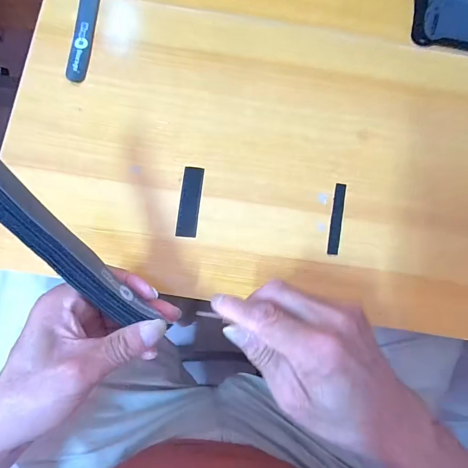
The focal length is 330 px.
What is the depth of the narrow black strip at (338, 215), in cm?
32.0
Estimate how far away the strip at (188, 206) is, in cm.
31.7
